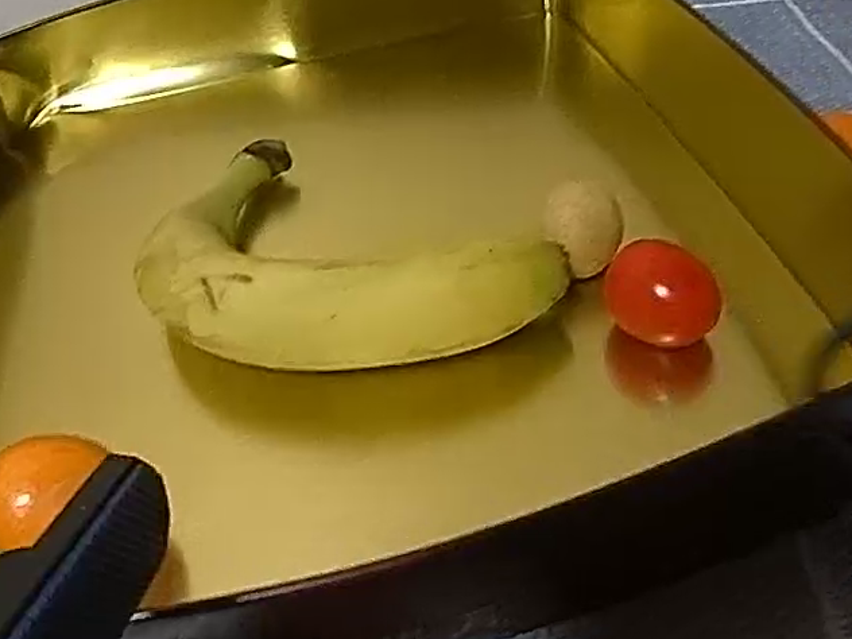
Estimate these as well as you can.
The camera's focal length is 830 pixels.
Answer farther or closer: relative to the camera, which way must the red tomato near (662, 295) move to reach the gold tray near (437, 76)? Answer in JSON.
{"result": "farther"}
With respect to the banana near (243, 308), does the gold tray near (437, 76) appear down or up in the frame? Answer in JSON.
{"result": "up"}
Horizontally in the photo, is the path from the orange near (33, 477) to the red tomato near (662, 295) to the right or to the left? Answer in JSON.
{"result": "right"}
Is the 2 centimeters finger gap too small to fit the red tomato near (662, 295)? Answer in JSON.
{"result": true}
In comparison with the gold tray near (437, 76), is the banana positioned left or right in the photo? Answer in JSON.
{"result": "left"}
